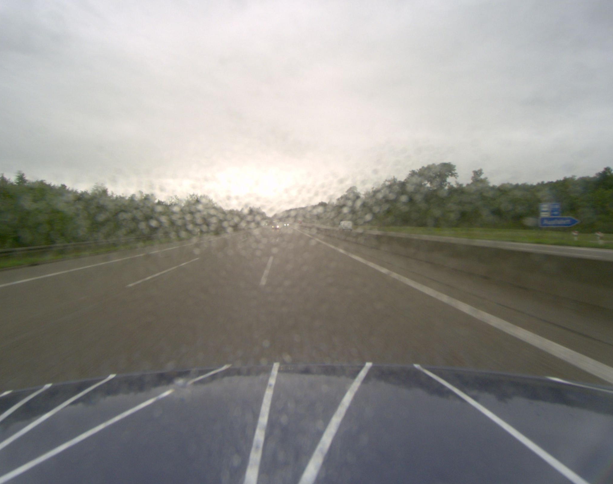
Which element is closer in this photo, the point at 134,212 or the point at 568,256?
the point at 568,256

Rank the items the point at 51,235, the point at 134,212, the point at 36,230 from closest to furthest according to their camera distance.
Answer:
the point at 36,230
the point at 51,235
the point at 134,212

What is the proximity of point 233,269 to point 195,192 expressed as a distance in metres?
45.1

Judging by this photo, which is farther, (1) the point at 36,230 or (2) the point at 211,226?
(2) the point at 211,226

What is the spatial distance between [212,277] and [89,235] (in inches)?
728

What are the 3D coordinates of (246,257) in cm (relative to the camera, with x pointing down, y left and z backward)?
(76, 316, -1365)

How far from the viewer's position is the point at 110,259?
44.4 ft

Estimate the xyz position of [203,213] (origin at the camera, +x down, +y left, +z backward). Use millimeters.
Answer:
(-5408, 19483, -49028)

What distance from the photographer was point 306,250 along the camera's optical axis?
16340mm

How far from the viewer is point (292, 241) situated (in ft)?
79.5

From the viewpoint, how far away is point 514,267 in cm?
690

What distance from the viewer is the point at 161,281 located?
798 centimetres

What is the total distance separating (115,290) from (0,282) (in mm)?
4870

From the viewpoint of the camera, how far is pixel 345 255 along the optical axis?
13741mm

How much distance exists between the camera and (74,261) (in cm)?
1324

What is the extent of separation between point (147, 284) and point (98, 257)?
10.2 meters

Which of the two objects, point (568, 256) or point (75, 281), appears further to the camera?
point (568, 256)

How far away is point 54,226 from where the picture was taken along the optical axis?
17.7m

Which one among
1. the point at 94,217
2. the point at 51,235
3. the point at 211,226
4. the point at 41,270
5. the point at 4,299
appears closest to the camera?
the point at 4,299

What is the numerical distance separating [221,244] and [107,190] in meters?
11.6

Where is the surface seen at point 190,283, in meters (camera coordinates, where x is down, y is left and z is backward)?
(1.21, 3.43, -7.68)

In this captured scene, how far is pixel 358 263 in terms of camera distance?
36.4ft

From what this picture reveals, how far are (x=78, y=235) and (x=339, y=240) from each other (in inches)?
818
